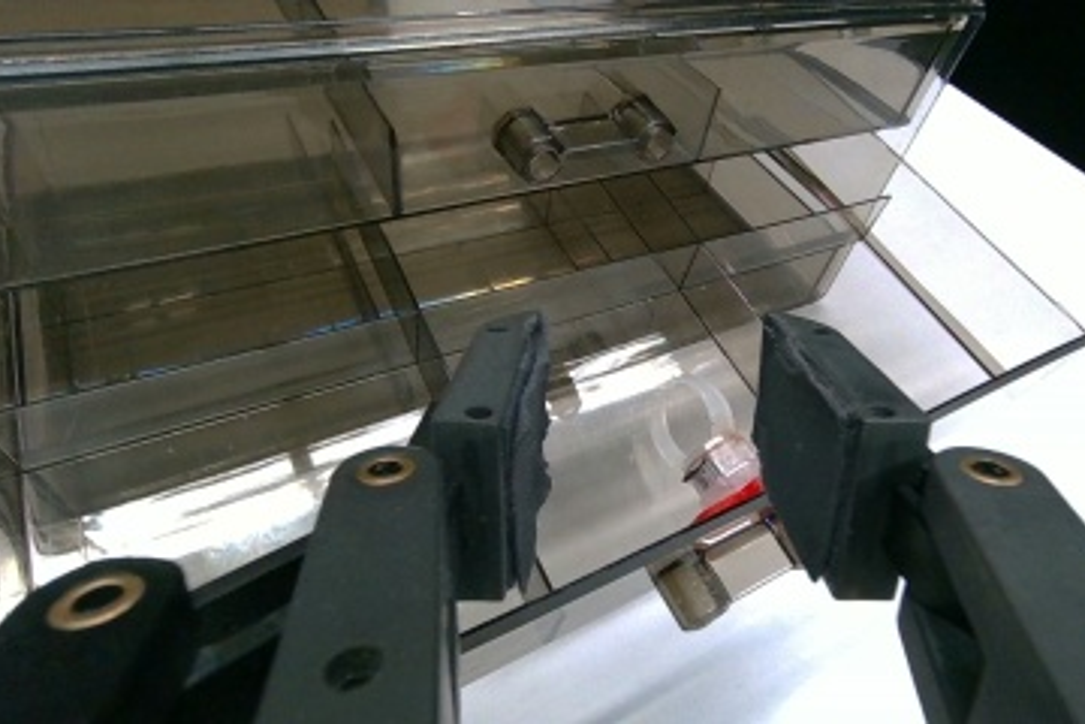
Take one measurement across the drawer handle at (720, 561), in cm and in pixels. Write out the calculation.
Real size ≈ 1.1 cm
Edges: (708, 537), (739, 596)
Apparent size = sqrt((739 - 708)^2 + (596 - 537)^2) = 67 px
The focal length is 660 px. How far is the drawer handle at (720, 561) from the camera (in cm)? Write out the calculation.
Distance = focal length * real size / apparent size = 660 * 1.1 / 67 = 10.8 cm
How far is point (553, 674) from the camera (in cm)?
14.3
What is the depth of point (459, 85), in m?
0.109
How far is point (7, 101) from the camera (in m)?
0.081
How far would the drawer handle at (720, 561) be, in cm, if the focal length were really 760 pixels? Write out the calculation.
Distance = focal length * real size / apparent size = 760 * 1.1 / 67 = 12.5 cm
